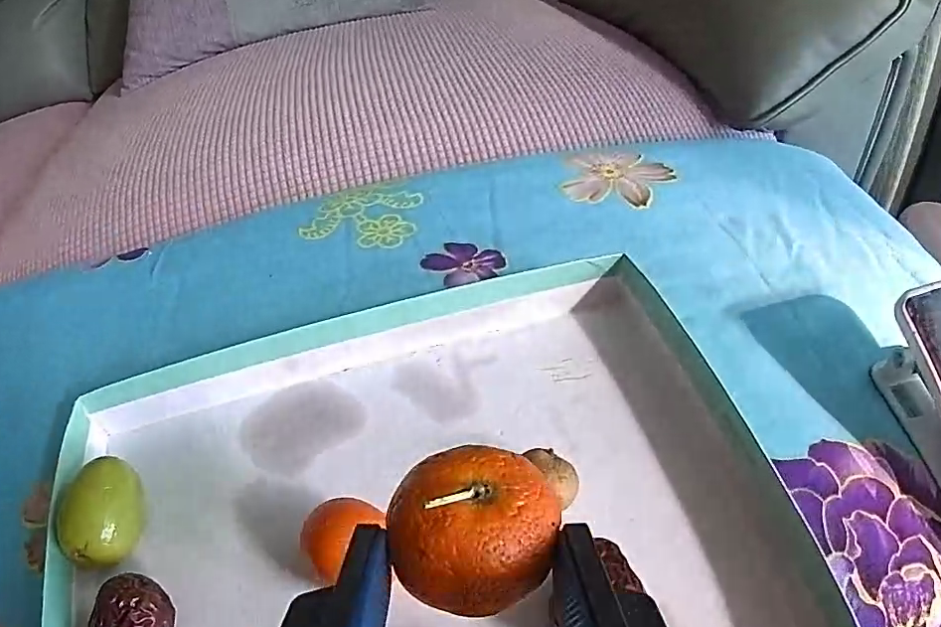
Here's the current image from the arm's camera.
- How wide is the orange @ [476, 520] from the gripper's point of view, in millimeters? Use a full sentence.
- Width-wise, the orange @ [476, 520] comes in at 33 millimeters.
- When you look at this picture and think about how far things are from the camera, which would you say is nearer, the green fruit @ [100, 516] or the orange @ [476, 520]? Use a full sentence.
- In this photo, of the green fruit @ [100, 516] and the orange @ [476, 520], the one closer to the camera is the orange.
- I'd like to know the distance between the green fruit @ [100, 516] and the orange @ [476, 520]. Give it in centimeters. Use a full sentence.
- The Euclidean distance from the green fruit @ [100, 516] to the orange @ [476, 520] measures 18.8 centimeters.
